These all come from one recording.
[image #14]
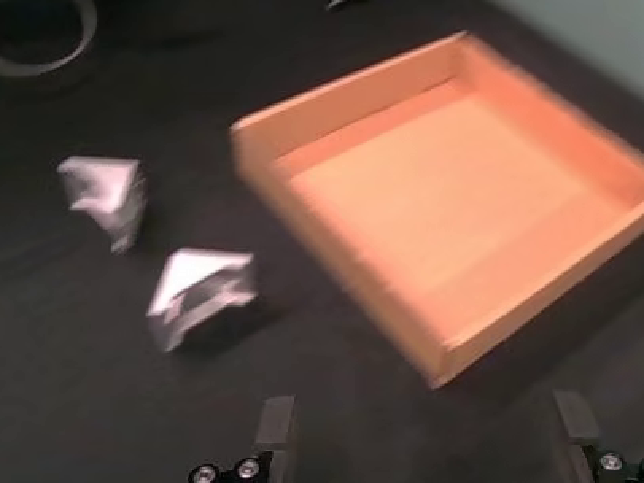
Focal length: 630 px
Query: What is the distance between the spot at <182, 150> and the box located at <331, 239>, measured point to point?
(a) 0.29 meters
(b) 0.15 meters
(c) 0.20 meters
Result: (b)
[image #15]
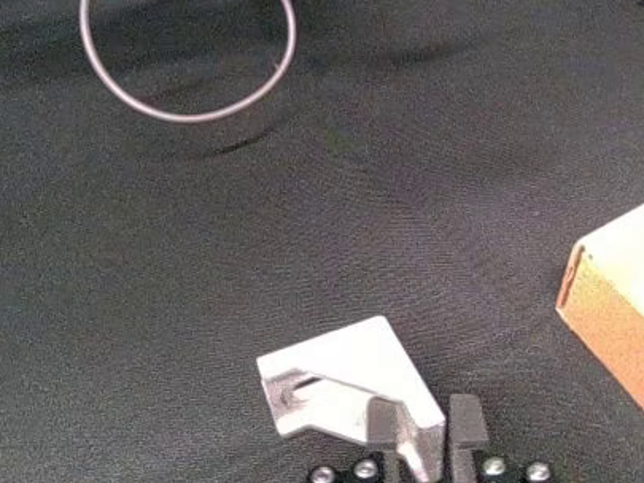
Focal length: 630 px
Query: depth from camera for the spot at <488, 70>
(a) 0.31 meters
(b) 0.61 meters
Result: (a)
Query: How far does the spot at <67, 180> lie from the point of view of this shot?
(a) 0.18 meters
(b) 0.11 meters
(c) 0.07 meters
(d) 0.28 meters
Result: (d)
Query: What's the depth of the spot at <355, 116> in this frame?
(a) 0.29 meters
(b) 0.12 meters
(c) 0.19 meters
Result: (a)
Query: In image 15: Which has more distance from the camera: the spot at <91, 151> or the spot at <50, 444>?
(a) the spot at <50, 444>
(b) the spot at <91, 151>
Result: (b)
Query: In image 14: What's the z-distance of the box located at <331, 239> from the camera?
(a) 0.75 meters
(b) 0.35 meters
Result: (b)
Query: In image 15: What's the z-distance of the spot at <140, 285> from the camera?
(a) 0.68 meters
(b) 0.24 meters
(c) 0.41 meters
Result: (b)
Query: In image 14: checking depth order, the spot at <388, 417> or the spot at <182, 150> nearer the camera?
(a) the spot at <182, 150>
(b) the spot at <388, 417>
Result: (b)
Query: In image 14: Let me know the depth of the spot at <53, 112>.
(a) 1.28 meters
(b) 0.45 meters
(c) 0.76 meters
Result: (b)
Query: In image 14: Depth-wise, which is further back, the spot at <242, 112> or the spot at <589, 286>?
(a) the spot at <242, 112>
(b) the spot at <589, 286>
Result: (a)
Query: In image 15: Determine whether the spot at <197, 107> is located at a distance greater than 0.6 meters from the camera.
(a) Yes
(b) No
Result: (b)
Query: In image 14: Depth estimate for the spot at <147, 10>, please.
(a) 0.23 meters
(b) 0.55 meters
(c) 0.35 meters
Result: (b)
